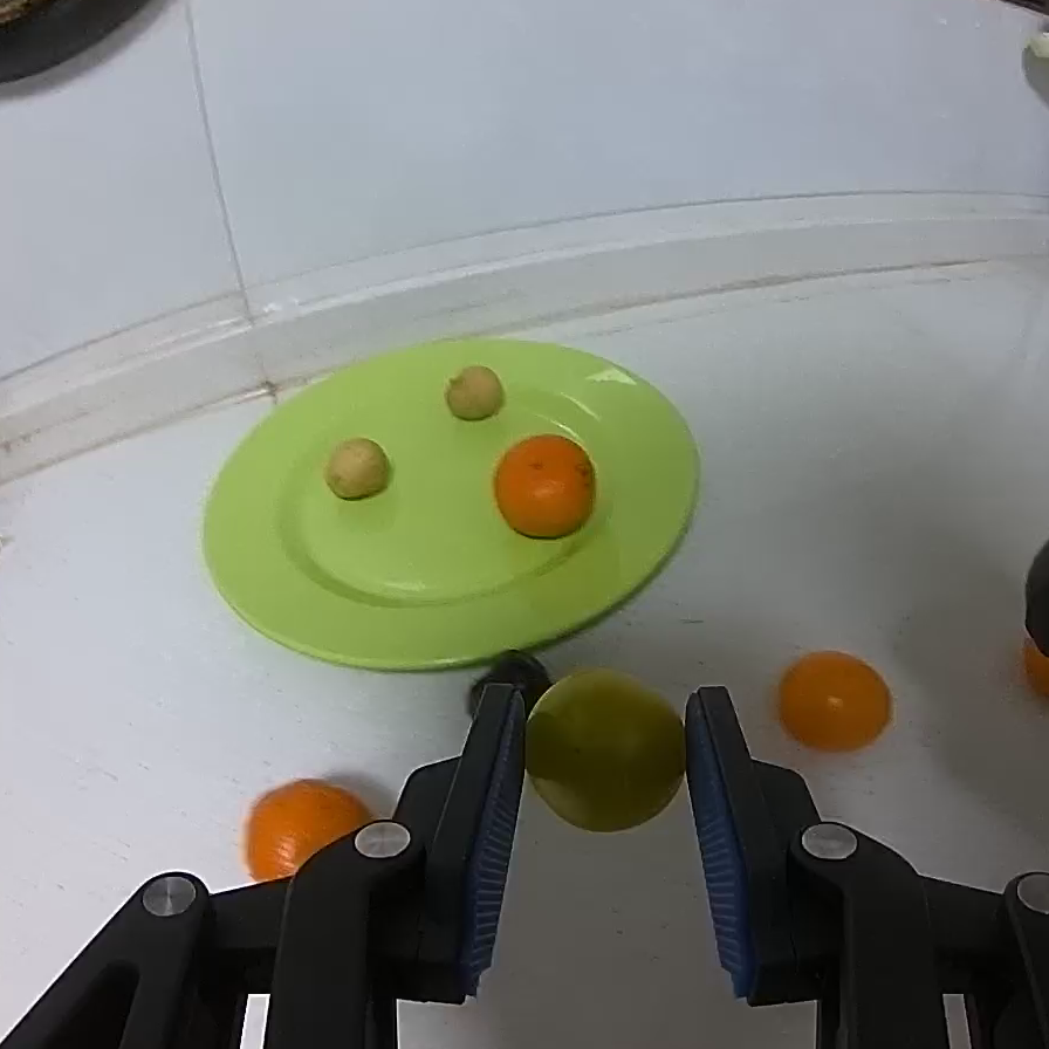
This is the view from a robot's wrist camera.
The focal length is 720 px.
In a nearest-first ordering of the large round orange at (543, 477) and the green fruit at (602, 735) by distance from the camera, would placing the green fruit at (602, 735) first be wrong or correct? -> correct
Someone ordered these by distance from the lens, farthest first: the green fruit at (602, 735), then the large round orange at (543, 477). Is that wrong or correct? -> wrong
